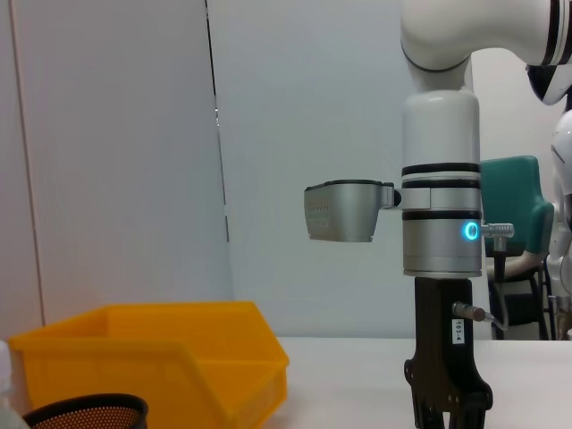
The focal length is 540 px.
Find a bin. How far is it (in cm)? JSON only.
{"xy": [153, 358], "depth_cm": 44.3}
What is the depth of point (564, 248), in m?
2.091
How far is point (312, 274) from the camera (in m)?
0.869
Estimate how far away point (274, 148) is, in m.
0.872
